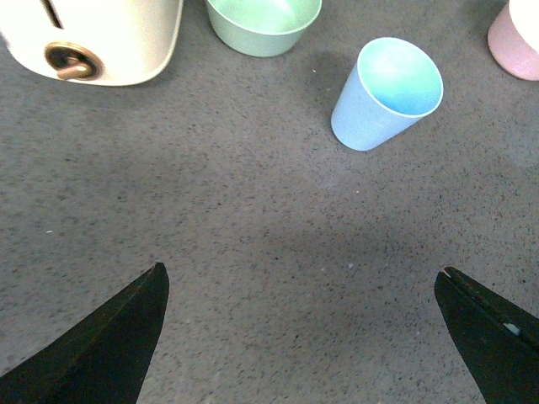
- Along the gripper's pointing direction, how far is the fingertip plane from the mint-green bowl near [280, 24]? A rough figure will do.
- I'd say 341 mm.
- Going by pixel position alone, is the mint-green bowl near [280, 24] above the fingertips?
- Yes.
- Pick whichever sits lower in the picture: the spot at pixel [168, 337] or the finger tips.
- The spot at pixel [168, 337] is lower in the picture.
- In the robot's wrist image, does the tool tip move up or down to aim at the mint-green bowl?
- Needs to go up.
